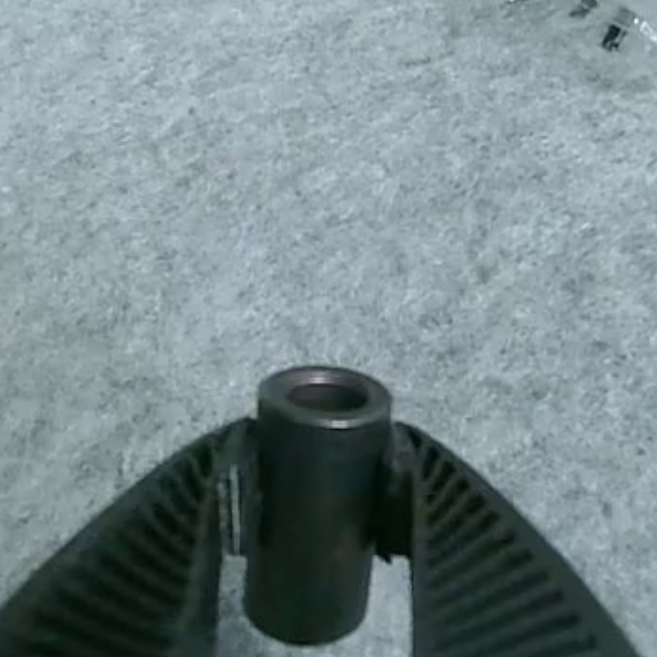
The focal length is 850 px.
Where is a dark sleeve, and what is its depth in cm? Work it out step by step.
Pixel: (316, 527)
Edge pixels: (293, 642), (333, 369)
Apparent size = √((333 − 293)² + (642 − 369)²) = 276 px
Actual size ≈ 4.2 cm
Distance = focal length × actual size ÷ apparent size = 850 × 4.2 ÷ 276 = 12.9 cm
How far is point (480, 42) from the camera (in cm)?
29.9
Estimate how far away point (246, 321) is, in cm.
24.2
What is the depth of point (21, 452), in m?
0.231
